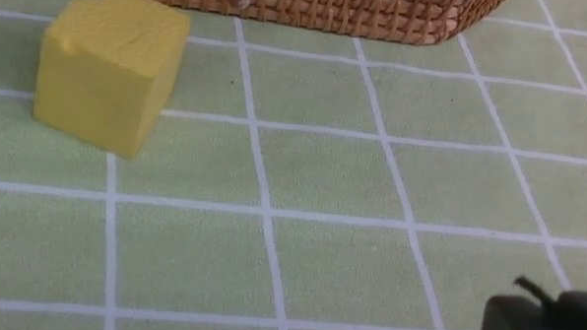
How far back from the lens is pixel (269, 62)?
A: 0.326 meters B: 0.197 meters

A

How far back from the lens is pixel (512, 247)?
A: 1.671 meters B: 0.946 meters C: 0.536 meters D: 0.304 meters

D

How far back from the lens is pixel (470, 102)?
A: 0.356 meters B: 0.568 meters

A

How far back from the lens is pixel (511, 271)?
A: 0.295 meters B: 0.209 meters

A

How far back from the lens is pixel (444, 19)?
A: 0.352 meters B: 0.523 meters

A

